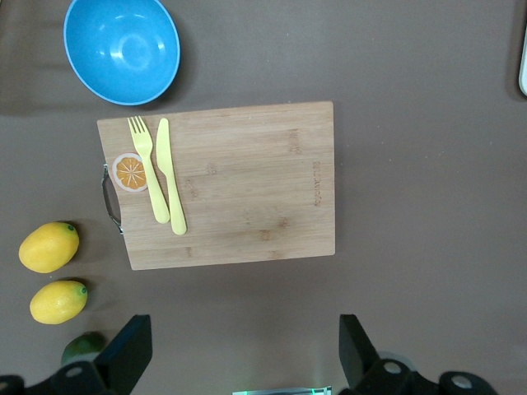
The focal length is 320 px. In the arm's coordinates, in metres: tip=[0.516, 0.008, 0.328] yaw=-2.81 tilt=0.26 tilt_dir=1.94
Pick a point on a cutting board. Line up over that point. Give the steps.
Cutting board: pixel (255, 166)
Going straight down, the gripper lands at: (256, 169)
Error right in the image ~ -0.001 m
Error up in the image ~ 0.004 m
Image right, in the arm's axes = (cos(yaw), sin(yaw)) = (cos(-2.81), sin(-2.81)) = (-0.946, -0.326)
Image up, in the arm's axes = (-sin(yaw), cos(yaw)) = (0.326, -0.946)
Move = error right * image right + error up * image up = -0.001 * (-0.946, -0.326) + 0.004 * (0.326, -0.946) = (0.002, -0.003) m
Goal = tip + move = (0.516, 0.008) + (0.002, -0.003) = (0.518, 0.005) m
Length of the move = sqrt(0.002**2 + (-0.003)**2) = 0.004 m
Lined up before the move (within 0.02 m)? 0.004 < 0.02, so yes
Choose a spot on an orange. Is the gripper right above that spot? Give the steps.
Orange: pixel (128, 170)
Going straight down, the gripper lands at: (256, 169)
Error right in the image ~ -0.182 m
Error up in the image ~ 0.006 m
Image right, in the arm's axes = (cos(yaw), sin(yaw)) = (cos(-2.81), sin(-2.81)) = (-0.946, -0.326)
Image up, in the arm's axes = (-sin(yaw), cos(yaw)) = (0.326, -0.946)
Move = error right * image right + error up * image up = -0.182 * (-0.946, -0.326) + 0.006 * (0.326, -0.946) = (0.174, 0.054) m
Goal = tip + move = (0.516, 0.008) + (0.174, 0.054) = (0.690, 0.062) m
Length of the move = sqrt(0.174**2 + 0.054**2) = 0.182 m
Lined up (within 0.02 m)? 0.182 >= 0.02, so no
